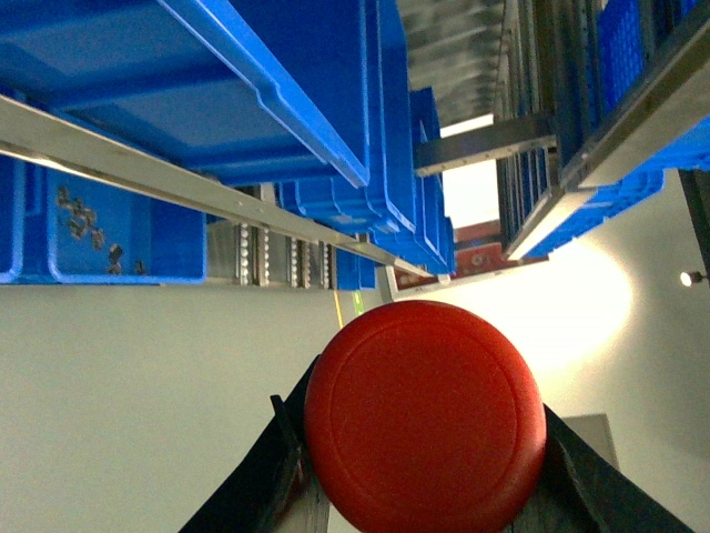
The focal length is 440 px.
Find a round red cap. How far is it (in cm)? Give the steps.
Position in the image: (427, 416)
Opposite edges: (304, 416), (545, 416)
Size in pixels = 545 - 304 = 241 px
True size ≈ 4.1 cm
Distance = focal length * true size / size in pixels = 440 * 4.1 / 241 = 7.5 cm
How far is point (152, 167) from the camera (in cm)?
37.9
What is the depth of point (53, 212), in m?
0.717
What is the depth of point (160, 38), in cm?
21.4
